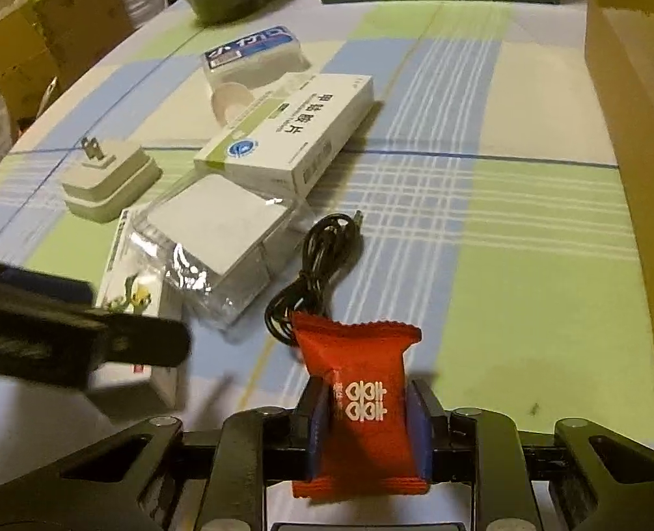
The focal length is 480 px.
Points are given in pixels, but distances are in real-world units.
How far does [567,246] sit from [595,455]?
0.18 meters

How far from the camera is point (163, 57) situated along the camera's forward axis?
518mm

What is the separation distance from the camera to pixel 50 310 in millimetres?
130

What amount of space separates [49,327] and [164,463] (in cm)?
7.5

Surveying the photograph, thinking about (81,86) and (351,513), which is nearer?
(351,513)

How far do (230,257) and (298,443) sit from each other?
0.464ft

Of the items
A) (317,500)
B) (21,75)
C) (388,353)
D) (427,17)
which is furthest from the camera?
(21,75)

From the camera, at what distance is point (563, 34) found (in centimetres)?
38.2

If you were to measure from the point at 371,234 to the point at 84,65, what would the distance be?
1221mm

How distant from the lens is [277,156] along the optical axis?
10.53 inches

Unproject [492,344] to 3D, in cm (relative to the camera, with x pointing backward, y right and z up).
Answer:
(-19.9, 7.1, -3.4)

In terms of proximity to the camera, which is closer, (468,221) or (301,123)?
(468,221)

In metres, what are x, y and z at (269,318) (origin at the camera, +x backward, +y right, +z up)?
(-0.215, -0.026, -0.023)

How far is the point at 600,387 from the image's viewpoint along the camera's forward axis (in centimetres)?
17.3

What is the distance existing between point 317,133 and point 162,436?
22.5 cm

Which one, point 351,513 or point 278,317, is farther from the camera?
point 278,317

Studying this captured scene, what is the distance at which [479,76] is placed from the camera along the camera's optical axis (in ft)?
1.15

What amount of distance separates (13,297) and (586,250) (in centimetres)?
24.6

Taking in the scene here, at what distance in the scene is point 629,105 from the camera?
8.59 inches

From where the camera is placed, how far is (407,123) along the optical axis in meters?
0.32

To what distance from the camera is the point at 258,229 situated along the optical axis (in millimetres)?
239

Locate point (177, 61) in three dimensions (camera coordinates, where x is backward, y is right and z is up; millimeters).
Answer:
(-497, -170, 228)

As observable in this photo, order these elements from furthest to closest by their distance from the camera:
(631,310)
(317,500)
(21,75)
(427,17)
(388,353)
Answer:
(21,75) → (427,17) → (631,310) → (317,500) → (388,353)
